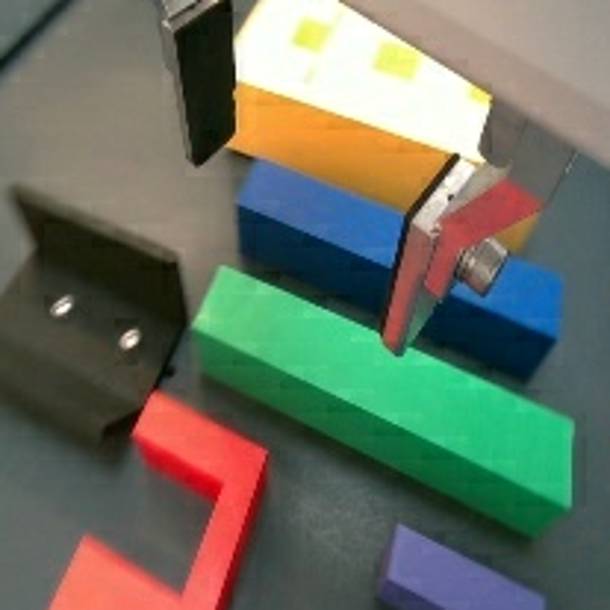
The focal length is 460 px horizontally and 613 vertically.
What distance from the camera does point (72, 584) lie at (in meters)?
0.19

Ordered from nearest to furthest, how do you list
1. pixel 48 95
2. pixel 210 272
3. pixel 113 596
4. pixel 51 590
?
pixel 113 596
pixel 51 590
pixel 210 272
pixel 48 95

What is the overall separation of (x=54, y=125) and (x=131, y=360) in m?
0.20

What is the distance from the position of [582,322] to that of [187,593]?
278 mm

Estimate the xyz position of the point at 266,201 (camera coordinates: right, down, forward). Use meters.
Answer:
(-0.025, -0.050, 0.296)

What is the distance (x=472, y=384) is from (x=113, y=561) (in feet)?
0.62

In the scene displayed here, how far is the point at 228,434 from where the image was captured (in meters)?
0.23

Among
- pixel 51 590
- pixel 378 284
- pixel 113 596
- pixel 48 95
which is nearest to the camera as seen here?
pixel 113 596

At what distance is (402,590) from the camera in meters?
0.21

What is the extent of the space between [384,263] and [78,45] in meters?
0.35

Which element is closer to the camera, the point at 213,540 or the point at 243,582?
the point at 213,540

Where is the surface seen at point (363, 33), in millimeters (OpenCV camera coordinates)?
(45, -157, 361)

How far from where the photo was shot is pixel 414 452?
0.794ft

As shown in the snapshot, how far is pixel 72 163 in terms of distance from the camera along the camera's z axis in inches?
13.93

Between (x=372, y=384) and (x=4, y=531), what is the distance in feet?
0.66

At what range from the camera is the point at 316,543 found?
0.782 feet

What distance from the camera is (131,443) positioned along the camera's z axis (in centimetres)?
25.4

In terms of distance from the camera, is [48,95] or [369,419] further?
[48,95]

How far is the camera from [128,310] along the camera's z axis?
11.34 inches

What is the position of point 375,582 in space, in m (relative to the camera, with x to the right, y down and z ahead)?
(0.036, 0.105, 0.232)

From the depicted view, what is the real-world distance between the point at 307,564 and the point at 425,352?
12.5cm

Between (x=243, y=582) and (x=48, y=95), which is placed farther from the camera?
(x=48, y=95)

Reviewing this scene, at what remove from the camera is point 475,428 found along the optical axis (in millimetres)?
235
